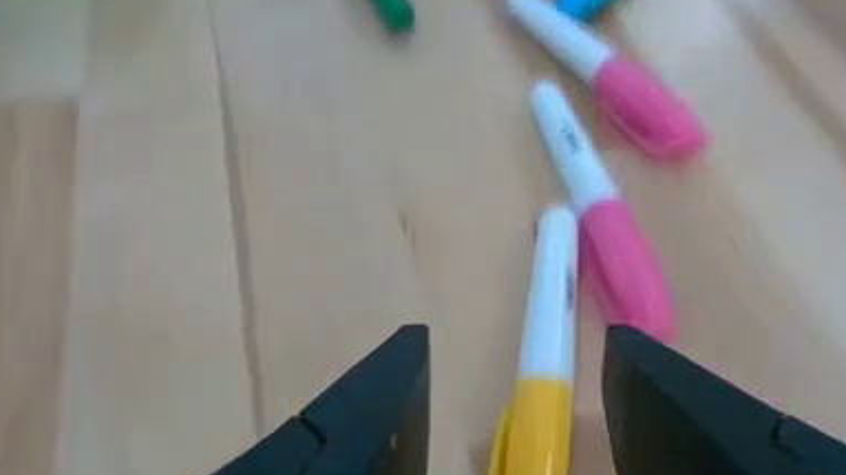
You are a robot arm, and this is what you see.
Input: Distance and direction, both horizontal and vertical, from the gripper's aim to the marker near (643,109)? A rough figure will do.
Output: Roughly 4 centimetres to the right and 2 centimetres up.
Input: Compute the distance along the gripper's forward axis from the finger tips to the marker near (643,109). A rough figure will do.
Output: The marker near (643,109): 11 centimetres.
